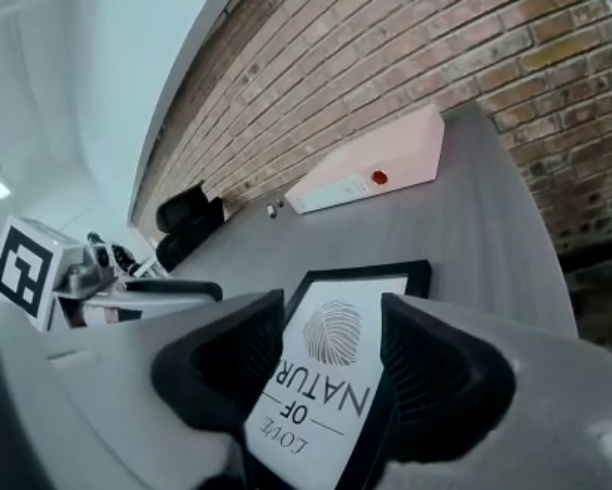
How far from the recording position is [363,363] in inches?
6.26

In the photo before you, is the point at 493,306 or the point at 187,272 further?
the point at 187,272

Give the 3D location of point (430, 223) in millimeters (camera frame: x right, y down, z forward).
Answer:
(136, -19, 227)

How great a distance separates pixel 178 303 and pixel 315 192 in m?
0.319

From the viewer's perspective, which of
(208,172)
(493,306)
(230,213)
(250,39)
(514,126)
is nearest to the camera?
(493,306)

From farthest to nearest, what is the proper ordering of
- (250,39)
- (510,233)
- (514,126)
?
(250,39)
(514,126)
(510,233)

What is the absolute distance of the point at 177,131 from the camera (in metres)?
1.104

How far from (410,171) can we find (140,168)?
2006 millimetres

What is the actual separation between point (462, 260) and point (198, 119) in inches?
47.28

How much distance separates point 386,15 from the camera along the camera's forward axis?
1.124ft

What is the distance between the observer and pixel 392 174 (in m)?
0.308

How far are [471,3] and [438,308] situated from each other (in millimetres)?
639

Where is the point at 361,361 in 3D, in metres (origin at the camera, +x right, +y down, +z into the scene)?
(0.038, 0.087, 0.161)

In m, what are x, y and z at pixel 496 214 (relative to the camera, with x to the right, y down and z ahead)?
(0.177, -0.019, 0.168)

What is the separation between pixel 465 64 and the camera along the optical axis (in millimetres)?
342

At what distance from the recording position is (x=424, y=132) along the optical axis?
281 millimetres

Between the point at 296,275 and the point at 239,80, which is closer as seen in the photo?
the point at 296,275

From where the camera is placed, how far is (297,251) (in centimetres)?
38.7

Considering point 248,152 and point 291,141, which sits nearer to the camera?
point 291,141

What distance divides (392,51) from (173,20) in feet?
2.507

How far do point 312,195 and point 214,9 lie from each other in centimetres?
69.2

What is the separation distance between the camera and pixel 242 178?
107.8 cm

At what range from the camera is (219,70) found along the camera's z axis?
69.1cm
